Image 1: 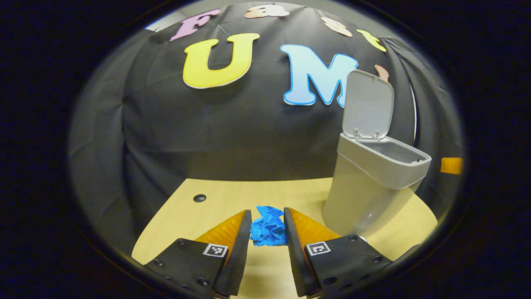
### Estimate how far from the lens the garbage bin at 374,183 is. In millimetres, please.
about 192 millimetres

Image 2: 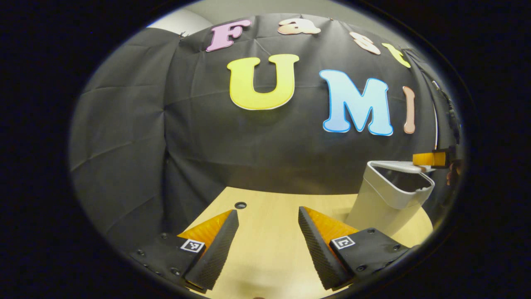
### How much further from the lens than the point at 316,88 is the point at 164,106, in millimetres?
about 183 millimetres

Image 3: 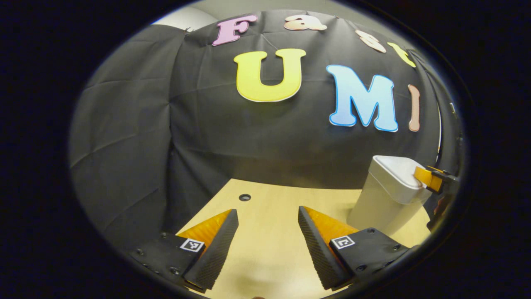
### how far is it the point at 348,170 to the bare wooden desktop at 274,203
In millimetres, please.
about 427 millimetres

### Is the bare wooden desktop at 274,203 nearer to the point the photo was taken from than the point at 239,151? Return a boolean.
true

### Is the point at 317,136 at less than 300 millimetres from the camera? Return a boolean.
false

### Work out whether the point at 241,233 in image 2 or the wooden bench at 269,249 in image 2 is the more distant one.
the point at 241,233 in image 2

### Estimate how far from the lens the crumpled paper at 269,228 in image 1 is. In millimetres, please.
about 115 millimetres

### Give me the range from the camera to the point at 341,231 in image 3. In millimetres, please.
about 80 millimetres

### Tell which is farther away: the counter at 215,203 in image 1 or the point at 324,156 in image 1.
the point at 324,156 in image 1

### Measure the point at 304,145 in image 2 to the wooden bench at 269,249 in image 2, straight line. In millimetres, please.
about 523 millimetres

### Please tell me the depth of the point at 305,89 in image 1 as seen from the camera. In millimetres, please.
about 468 millimetres

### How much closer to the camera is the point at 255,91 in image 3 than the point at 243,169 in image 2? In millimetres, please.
117 millimetres

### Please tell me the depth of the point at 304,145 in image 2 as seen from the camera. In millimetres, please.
about 601 millimetres

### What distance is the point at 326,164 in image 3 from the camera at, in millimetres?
about 613 millimetres

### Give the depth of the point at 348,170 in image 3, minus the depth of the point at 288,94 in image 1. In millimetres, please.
112 millimetres

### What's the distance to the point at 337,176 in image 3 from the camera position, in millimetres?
about 617 millimetres

